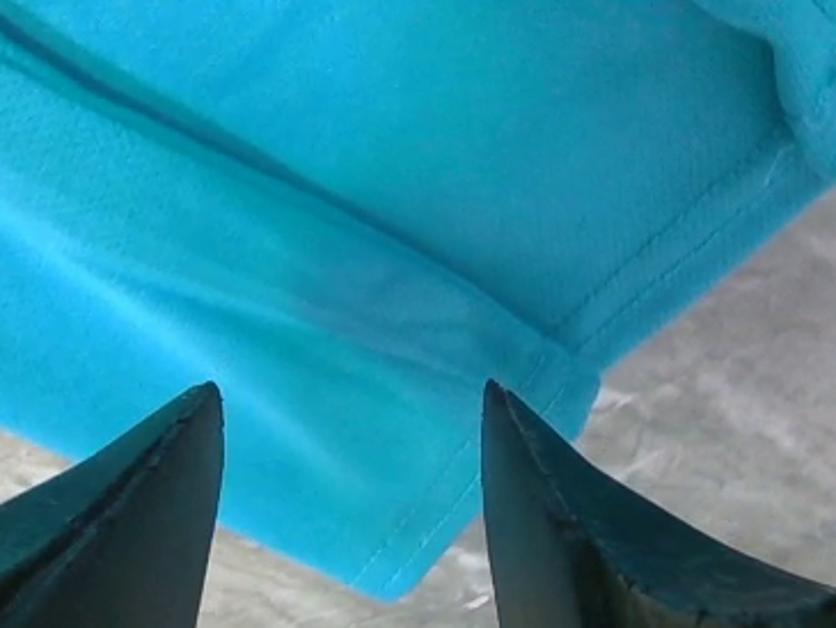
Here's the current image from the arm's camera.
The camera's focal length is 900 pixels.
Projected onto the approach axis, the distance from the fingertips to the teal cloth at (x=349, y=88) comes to 4.7 centimeters.
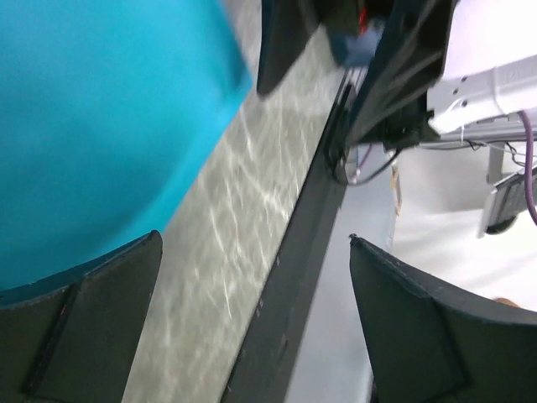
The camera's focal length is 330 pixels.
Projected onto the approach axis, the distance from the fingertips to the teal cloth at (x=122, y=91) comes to 9.7 centimeters.
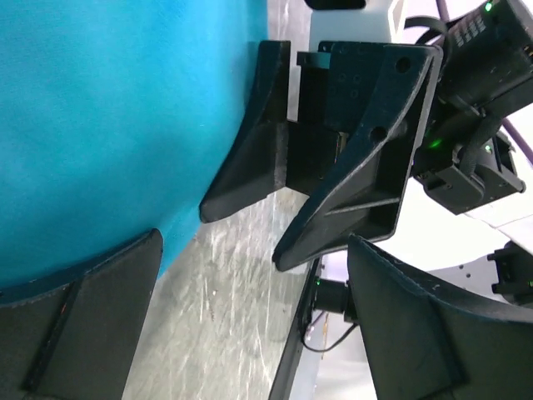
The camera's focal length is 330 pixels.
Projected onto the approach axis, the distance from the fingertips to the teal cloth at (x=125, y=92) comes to 2.7 centimeters.
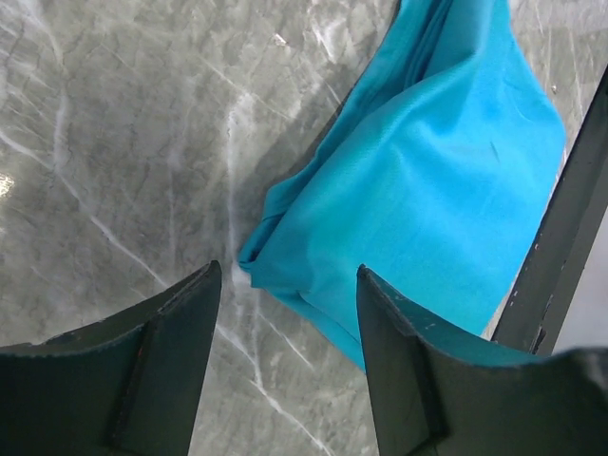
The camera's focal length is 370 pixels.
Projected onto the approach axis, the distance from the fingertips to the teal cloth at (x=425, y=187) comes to 7.7 centimeters.
